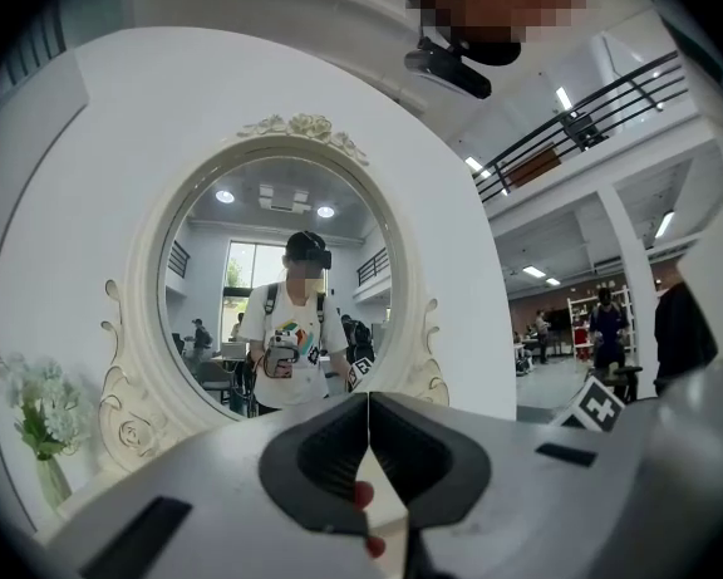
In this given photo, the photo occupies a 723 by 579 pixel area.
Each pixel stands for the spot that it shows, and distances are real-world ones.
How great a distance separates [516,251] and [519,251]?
8.2 centimetres

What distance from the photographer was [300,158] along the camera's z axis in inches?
15.23

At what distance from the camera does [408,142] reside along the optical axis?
60.0 cm

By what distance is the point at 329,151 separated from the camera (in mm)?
383

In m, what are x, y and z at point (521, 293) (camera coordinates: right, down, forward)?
(5.141, 0.079, 4.952)

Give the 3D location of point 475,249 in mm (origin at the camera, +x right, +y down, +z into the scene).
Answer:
(427, -155, 639)

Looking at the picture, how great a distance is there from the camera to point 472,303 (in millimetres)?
526

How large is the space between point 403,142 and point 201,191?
0.646 m

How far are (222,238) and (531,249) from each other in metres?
4.629

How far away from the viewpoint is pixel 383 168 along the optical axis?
448 mm

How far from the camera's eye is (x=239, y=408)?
22.5 centimetres

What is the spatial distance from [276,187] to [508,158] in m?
3.869

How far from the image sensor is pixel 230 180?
0.303m

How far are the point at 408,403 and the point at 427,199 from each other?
22.97 inches

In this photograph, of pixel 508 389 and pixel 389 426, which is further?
pixel 508 389

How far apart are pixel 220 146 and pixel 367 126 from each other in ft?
1.427

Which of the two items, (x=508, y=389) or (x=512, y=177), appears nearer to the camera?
(x=508, y=389)

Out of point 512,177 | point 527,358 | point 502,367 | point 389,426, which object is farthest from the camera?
point 527,358

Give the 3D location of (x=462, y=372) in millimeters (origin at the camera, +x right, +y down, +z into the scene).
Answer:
(261, 213, 424)

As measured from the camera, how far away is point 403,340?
0.342 meters

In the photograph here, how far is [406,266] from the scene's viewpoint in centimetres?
39.5

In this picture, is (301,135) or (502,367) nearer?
(301,135)

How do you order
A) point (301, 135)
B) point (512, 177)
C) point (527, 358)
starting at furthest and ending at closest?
point (527, 358) > point (512, 177) > point (301, 135)
